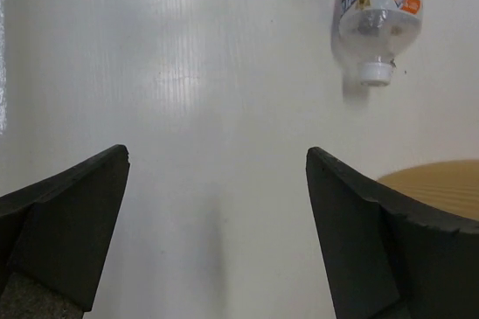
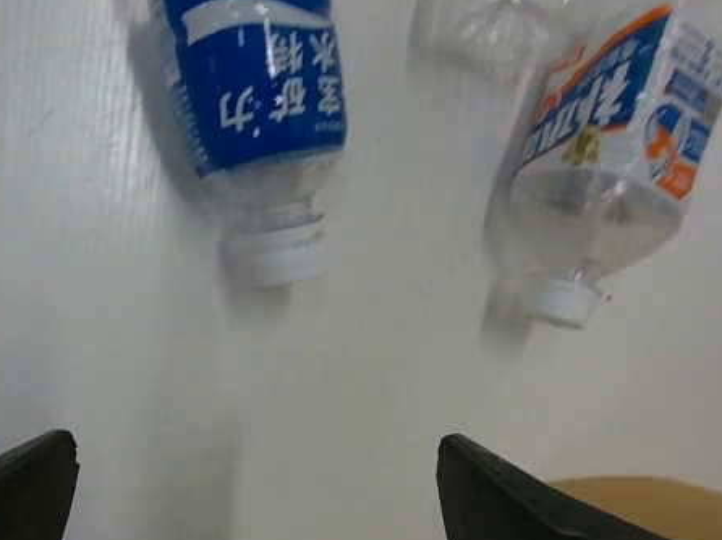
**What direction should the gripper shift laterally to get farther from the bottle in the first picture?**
left

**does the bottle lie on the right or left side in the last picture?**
left

